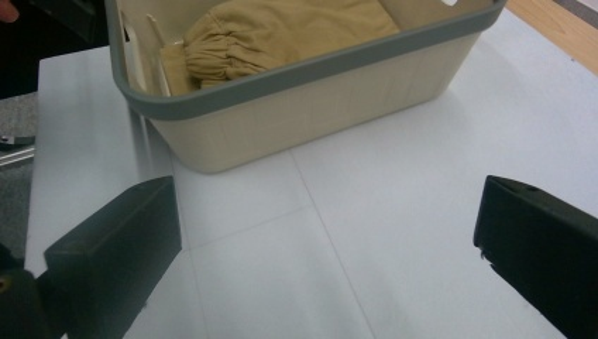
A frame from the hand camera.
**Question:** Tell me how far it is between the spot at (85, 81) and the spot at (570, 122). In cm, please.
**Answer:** 44.1

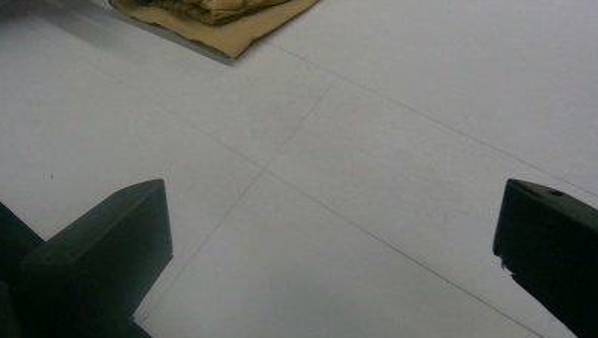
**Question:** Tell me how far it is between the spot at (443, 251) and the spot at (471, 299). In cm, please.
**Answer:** 2.7

